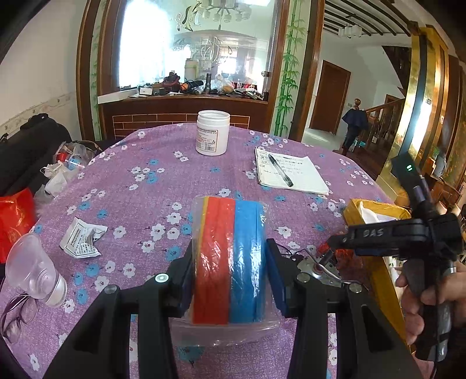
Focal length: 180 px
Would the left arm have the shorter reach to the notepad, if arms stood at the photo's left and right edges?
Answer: no
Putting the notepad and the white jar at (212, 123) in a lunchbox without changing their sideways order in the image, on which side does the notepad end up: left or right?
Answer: right
